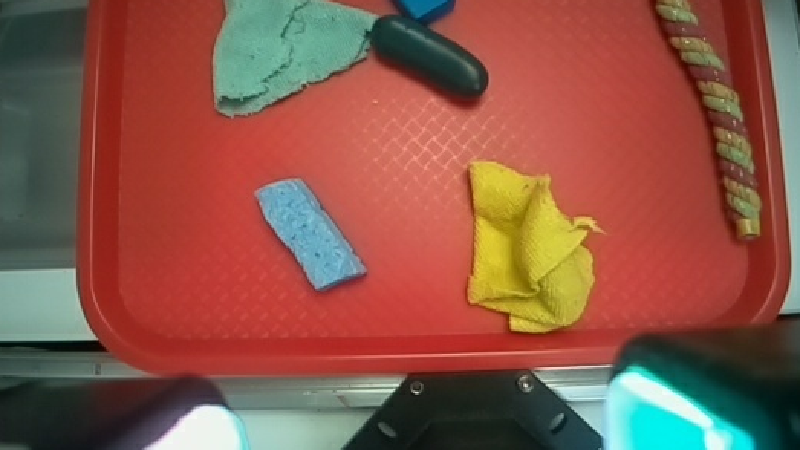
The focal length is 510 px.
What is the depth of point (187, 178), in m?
0.298
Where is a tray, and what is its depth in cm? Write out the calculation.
Position in the image: (149, 317)
Edge pixels: (81, 128), (774, 112)
Apparent span = sqrt((774 - 81)**2 + (128 - 112)**2) = 693 px
True span ~ 41.5 cm
Depth = focal length * true span / apparent span = 510 * 41.5 / 693 = 30.5 cm
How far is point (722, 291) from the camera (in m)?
0.300
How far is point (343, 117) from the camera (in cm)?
30.3
